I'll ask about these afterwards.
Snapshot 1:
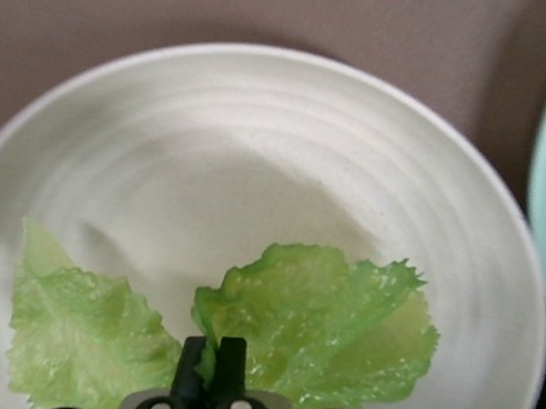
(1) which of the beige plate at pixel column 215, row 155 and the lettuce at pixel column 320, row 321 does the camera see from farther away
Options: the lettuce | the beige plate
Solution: the beige plate
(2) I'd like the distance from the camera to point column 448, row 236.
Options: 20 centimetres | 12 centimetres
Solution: 20 centimetres
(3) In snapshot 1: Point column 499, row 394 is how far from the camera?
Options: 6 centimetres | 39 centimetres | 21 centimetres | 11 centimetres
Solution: 21 centimetres
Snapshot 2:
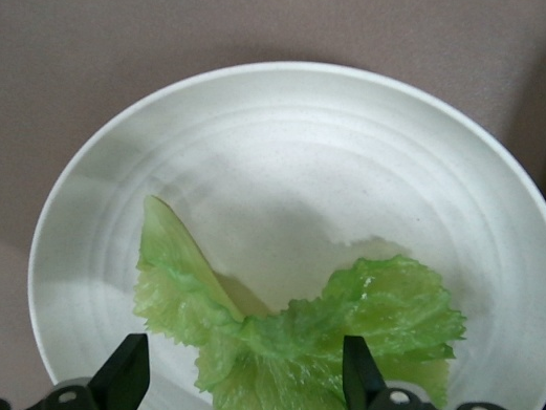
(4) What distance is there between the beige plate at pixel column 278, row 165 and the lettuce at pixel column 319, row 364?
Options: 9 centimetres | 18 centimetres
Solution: 9 centimetres
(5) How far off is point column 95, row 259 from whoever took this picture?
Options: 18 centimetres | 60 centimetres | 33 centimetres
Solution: 18 centimetres
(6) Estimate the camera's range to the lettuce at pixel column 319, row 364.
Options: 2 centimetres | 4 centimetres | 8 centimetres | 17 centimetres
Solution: 17 centimetres
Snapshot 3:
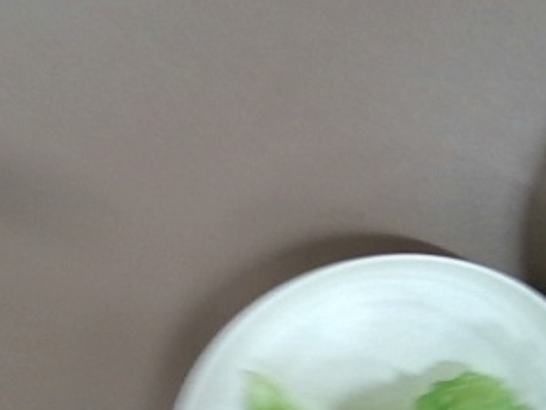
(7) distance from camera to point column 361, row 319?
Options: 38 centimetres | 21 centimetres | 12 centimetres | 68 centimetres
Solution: 38 centimetres
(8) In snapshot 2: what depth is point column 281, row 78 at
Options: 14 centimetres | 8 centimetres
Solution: 14 centimetres
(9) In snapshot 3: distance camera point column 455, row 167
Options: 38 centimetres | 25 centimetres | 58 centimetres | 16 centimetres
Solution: 38 centimetres
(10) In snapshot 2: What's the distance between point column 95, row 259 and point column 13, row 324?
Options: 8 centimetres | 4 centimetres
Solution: 8 centimetres
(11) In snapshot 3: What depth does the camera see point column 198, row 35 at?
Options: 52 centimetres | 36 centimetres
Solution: 36 centimetres
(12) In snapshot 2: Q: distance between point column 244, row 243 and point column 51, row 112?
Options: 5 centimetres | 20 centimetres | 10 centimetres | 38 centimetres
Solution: 10 centimetres
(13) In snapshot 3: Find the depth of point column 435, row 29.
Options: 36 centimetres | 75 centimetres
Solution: 36 centimetres
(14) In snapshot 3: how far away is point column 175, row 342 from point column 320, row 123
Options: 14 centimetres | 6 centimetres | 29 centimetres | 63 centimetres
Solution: 14 centimetres
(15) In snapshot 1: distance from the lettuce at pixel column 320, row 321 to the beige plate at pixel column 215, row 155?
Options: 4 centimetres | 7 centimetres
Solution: 7 centimetres
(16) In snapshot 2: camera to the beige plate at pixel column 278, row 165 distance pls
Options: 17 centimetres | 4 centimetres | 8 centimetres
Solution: 17 centimetres
